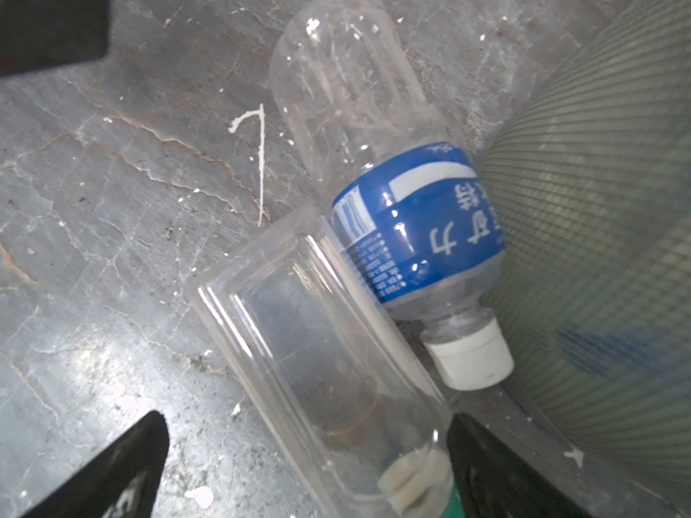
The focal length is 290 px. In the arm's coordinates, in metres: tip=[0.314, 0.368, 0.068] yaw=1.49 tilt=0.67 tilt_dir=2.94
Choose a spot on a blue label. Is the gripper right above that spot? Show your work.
Blue label: at (415, 225)
Where the gripper would land: (295, 385)
Gap right in the picture ≈ 0.038 m
Gap up in the picture ≈ 0.062 m
Picture right, in the arm's axes = (cos(yaw), sin(yaw)) = (cos(1.49), sin(1.49)) = (0.081, 0.997)
Picture up, in the arm's axes = (-sin(yaw), cos(yaw)) = (-0.997, 0.081)
Move = gap right * picture right + gap up * picture up = 0.038 * (0.081, 0.997) + 0.062 * (-0.997, 0.081) = (-0.059, 0.043) m
Target = tip + move = (0.314, 0.368) + (-0.059, 0.043) = (0.255, 0.411) m
Length of the move = sqrt((-0.059)^2 + 0.043^2) = 0.073 m
Lined up (within 0.02 m)? 0.073 >= 0.02, so no
